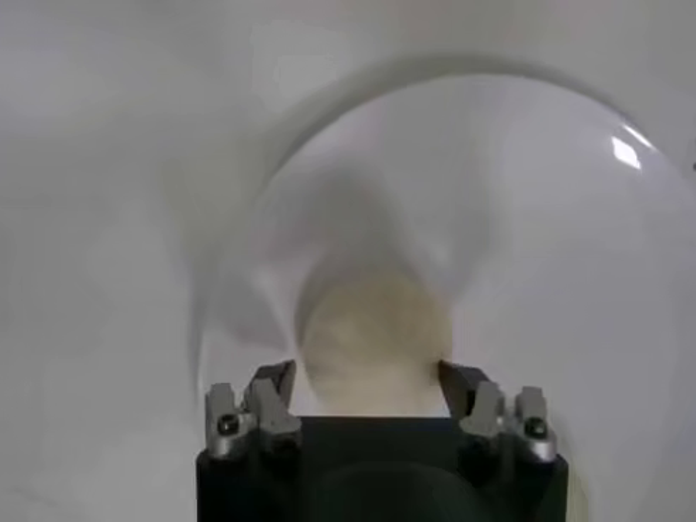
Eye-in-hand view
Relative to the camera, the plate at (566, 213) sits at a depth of 11.0 inches.
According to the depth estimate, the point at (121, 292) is 9.4 inches from the camera.
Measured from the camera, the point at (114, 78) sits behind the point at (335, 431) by 3.4 inches.
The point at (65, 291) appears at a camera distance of 9.2 inches.
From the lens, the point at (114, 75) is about 9.6 inches away.
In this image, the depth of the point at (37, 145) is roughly 9.2 inches.
